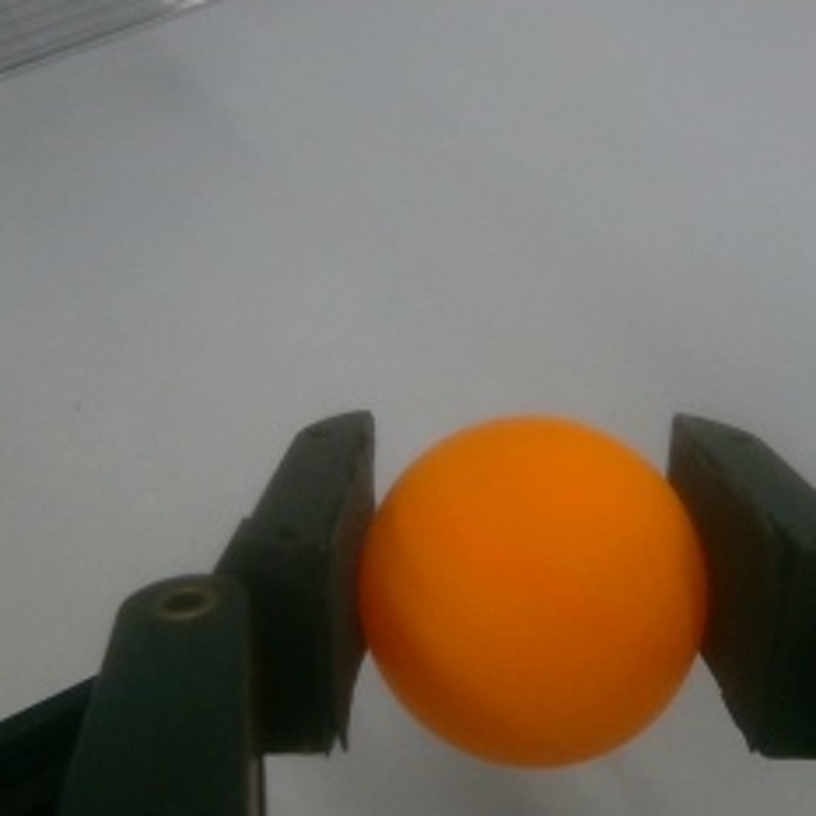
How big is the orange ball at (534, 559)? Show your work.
True size: about 3.4 cm
Edges: (534, 418), (534, 765)
Size in pixels = 765 - 418 = 347 px
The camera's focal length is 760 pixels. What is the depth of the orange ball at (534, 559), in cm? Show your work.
Depth = focal length * true size / size in pixels = 760 * 3.4 / 347 = 7.4 cm
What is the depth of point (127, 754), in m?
0.049
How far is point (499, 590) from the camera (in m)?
0.070
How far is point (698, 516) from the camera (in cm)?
8.6
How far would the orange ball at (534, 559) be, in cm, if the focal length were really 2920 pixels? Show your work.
Depth = focal length * true size / size in pixels = 2920 * 3.4 / 347 = 28.6 cm
